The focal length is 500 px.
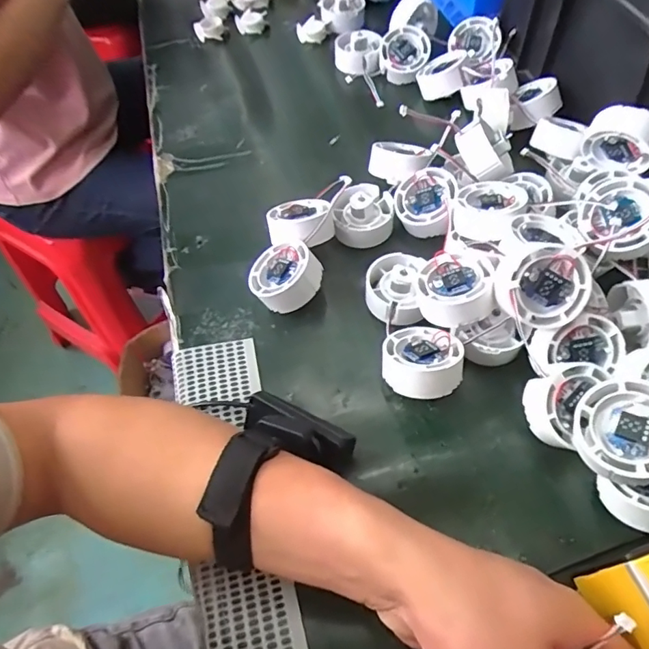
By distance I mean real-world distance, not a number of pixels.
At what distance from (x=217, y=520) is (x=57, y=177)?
2.404 ft

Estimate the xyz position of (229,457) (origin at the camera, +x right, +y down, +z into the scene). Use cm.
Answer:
(-5.0, 7.0, 26.4)

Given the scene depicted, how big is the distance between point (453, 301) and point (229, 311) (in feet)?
0.580

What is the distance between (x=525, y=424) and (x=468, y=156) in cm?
23.4

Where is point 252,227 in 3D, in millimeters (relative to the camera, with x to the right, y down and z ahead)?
(-65, -88, 451)

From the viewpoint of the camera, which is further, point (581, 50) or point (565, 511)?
point (581, 50)

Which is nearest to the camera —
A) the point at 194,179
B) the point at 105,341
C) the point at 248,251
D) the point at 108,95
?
the point at 248,251

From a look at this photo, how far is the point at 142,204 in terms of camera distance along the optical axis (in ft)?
2.750

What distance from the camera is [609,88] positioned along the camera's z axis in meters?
0.483

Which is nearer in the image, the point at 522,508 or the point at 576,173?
the point at 522,508

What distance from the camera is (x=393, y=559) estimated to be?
0.720 ft

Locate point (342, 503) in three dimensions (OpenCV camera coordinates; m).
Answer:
(0.008, 0.084, 0.234)

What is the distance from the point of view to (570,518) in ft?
1.015

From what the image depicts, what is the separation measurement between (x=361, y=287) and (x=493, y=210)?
11.6cm

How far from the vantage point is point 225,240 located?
0.448 metres

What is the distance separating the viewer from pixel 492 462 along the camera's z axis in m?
0.327

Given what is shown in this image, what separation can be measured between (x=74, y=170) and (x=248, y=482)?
2.385 feet

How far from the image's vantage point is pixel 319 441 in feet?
0.989

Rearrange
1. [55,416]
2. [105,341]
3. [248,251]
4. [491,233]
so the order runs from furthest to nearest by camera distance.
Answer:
[105,341] → [248,251] → [491,233] → [55,416]

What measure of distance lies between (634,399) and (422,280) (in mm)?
148

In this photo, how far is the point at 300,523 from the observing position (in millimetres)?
239

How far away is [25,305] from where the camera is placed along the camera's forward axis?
4.718ft

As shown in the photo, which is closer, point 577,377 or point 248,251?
point 577,377
